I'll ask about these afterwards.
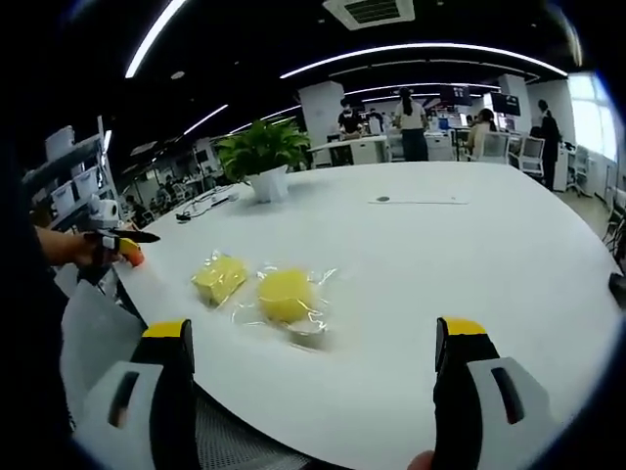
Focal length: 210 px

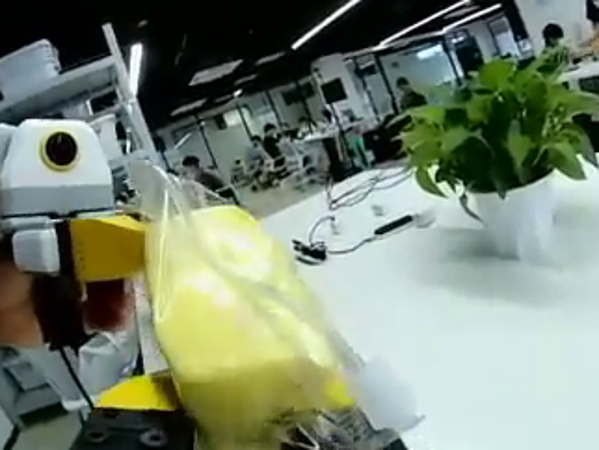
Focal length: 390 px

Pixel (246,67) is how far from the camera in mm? 5561 millimetres
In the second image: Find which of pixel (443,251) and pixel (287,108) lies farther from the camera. pixel (287,108)
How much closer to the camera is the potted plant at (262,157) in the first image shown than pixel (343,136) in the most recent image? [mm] 4977 millimetres
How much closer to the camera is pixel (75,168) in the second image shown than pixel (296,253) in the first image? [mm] 208 millimetres
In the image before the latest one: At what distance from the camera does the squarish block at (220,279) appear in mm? 332 millimetres
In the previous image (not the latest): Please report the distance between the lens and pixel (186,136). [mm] 5025 millimetres
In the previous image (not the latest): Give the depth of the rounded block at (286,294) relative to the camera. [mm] 258 millimetres
